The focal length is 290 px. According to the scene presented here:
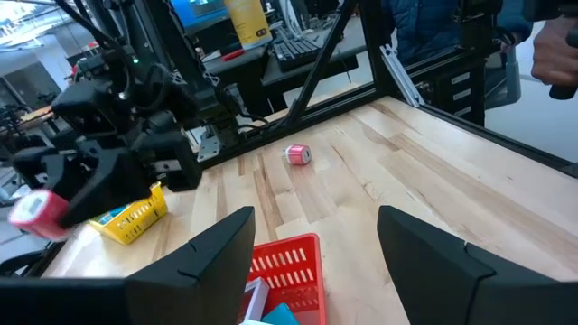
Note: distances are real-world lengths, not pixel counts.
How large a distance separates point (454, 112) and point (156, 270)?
0.77 metres

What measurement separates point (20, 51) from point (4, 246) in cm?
285.9

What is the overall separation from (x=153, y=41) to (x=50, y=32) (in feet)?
17.57

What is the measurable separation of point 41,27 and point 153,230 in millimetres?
5405

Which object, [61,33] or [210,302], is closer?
[210,302]

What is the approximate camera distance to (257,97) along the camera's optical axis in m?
0.93

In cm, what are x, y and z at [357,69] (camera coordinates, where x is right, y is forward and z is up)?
(19.9, 88.6, 28.9)

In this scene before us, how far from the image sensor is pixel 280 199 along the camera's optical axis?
1.461ft

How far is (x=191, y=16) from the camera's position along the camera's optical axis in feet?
3.33

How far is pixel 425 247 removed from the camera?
0.244 ft

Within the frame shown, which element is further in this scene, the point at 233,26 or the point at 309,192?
the point at 233,26

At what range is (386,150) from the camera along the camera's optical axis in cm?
46.7

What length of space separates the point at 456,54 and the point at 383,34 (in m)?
0.21

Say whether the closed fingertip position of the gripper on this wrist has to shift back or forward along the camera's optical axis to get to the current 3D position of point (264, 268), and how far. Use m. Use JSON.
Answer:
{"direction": "forward", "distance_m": 0.183}

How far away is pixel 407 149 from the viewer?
0.45 meters

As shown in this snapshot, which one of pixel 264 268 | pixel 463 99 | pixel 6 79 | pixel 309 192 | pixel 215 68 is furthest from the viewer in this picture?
pixel 6 79

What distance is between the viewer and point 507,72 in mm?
1190

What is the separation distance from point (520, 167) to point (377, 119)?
267 millimetres

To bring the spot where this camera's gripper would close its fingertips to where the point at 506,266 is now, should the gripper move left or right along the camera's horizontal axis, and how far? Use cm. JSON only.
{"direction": "right", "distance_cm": 3.6}

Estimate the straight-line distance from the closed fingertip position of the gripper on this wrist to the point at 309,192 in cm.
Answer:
32.9

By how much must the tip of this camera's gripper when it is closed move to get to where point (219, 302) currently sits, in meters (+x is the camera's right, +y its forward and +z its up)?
(-0.027, -0.041, -0.014)

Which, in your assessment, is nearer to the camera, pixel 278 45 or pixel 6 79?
pixel 278 45

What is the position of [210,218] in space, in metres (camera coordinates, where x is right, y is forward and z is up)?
(-0.129, 0.465, -0.086)

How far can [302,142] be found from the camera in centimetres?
58.9

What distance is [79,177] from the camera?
0.950 feet

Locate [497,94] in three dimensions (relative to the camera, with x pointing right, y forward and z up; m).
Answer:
(0.886, 1.247, 0.305)

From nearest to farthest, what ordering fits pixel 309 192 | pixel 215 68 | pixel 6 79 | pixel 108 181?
pixel 108 181 → pixel 309 192 → pixel 215 68 → pixel 6 79
